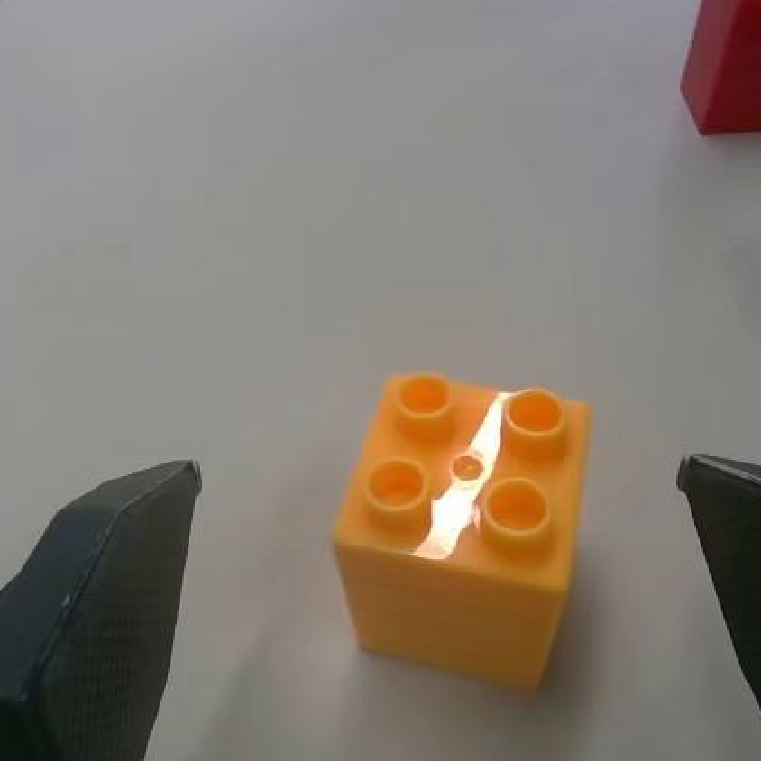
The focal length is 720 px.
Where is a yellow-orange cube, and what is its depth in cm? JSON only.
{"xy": [457, 525], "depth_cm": 9.9}
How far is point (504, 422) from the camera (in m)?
0.104
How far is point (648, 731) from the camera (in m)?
0.106
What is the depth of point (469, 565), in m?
0.095
